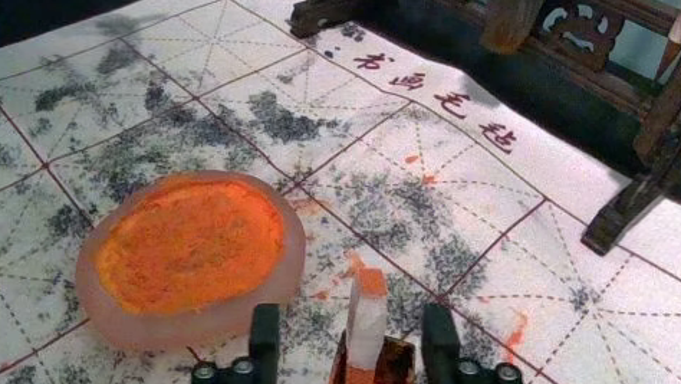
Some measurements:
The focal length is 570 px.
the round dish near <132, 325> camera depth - 0.234 meters.
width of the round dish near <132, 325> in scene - 0.103 meters.
